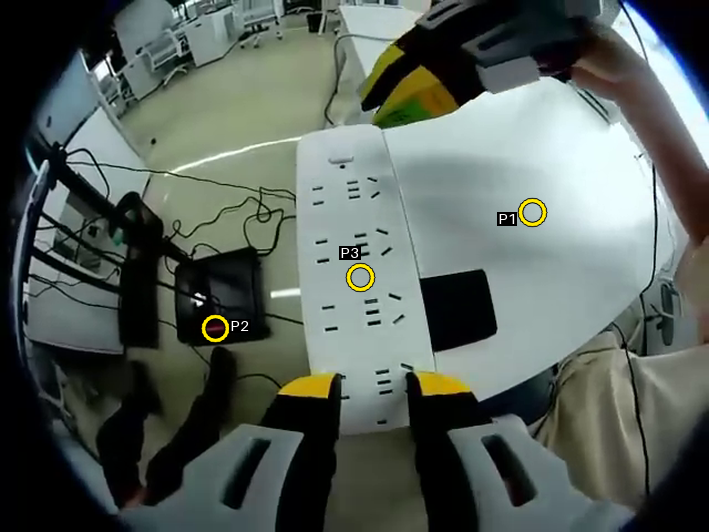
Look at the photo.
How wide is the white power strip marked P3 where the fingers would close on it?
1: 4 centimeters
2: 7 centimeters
2: 7 centimeters
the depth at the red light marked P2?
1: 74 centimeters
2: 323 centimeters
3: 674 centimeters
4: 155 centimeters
1: 74 centimeters
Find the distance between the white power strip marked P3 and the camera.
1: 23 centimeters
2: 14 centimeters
2: 14 centimeters
